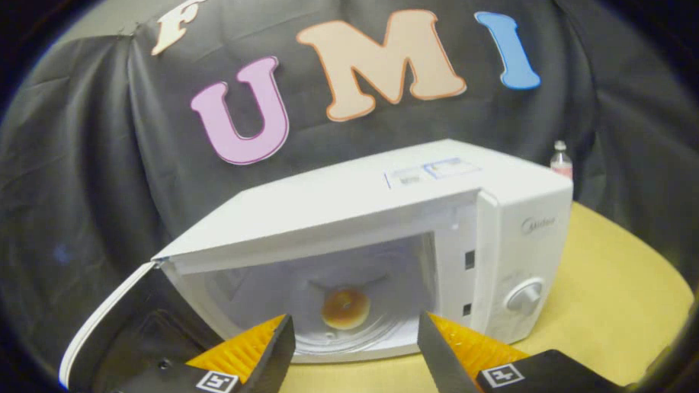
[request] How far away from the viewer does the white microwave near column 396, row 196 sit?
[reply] Approximately 0.186 meters.
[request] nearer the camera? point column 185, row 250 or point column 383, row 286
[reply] Looks like point column 185, row 250.
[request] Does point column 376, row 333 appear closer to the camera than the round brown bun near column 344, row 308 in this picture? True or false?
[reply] true
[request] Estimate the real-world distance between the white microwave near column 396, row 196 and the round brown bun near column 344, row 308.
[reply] I get 0.248 meters.
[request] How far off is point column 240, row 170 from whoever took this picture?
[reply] Close to 0.637 meters.
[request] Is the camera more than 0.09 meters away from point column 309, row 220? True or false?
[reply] true
